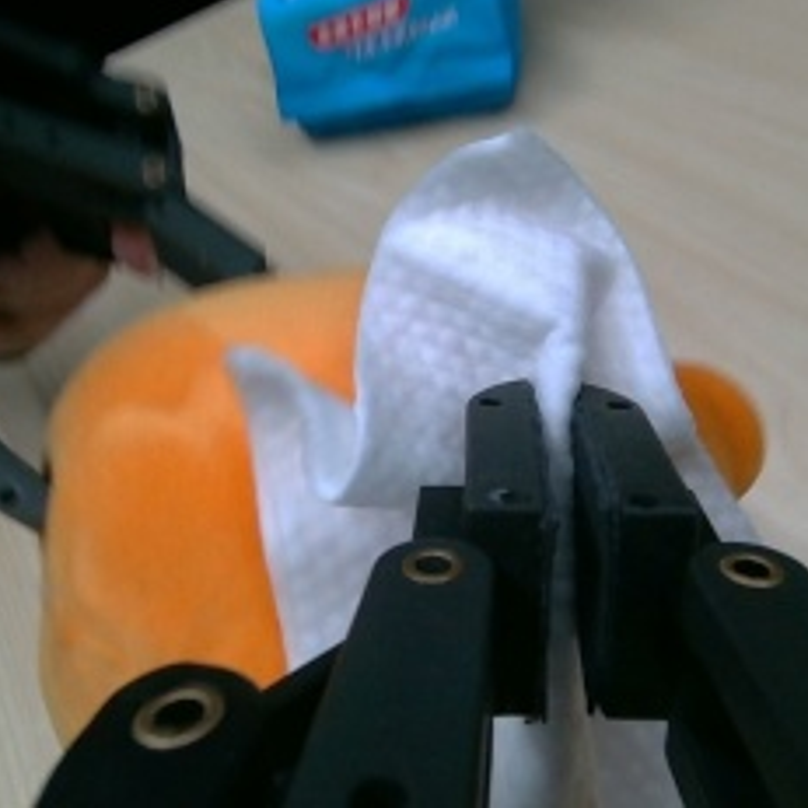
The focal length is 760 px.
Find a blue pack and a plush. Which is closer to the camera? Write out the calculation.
Blue pack: pixel (393, 40), depth ≈ 33.0 cm
Plush: pixel (155, 561), depth ≈ 12.3 cm
Comparison: 12.3 < 33.0
Closer to the camera: plush
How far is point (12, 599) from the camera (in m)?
0.227
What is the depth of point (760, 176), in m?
0.294
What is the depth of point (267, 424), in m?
0.115
